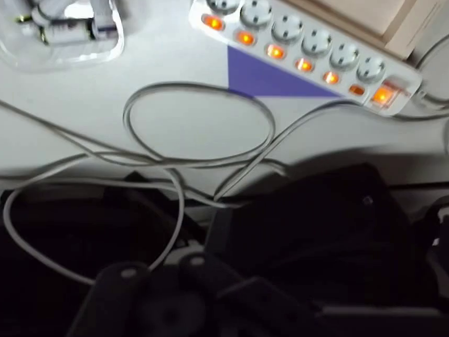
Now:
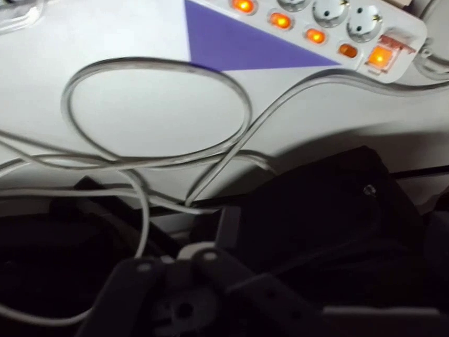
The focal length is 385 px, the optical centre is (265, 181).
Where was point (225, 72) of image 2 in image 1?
[256, 97]
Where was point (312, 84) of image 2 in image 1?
[326, 111]
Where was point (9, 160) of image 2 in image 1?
[75, 154]
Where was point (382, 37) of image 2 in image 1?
[384, 82]
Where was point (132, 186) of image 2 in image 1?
[172, 181]
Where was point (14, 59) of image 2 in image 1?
[92, 78]
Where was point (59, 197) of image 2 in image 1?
[111, 186]
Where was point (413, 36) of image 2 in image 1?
[409, 82]
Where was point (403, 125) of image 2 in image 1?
[399, 147]
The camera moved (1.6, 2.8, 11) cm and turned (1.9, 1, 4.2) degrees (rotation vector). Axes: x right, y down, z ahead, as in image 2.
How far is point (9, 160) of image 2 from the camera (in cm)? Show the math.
Match in image 1: (75, 154)
Lens distortion: small
With the camera's turn undone = (75, 154) rotated by (-1.9, -1, -4.2) degrees = (66, 181)
Parallax in x = 66 - 9 = 57 px
Pixels from centre = 66 - 265 = -199 px
Depth = (focal length × move right - pixels from centre × move ahead) / parallax = (385 × 1.6 - (-199) × 11) / 57 = (616 - (-2189)) / 57 = 2805 / 57 = 49.2 cm
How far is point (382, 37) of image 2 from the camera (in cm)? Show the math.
Match in image 1: (384, 82)
Lens distortion: small
With the camera's turn undone = (384, 82) rotated by (-1.9, -1, -4.2) degrees = (369, 88)
Parallax in y = 88 - 37 = 51 px
Pixels from centre = 88 - 181 = -93 px
Depth = (focal length × move down - pixels from centre × move ahead) / parallax = (385 × 2.8 - (-93) × 11) / 51 = (1078 - (-1023)) / 51 = 2101 / 51 = 41.2 cm
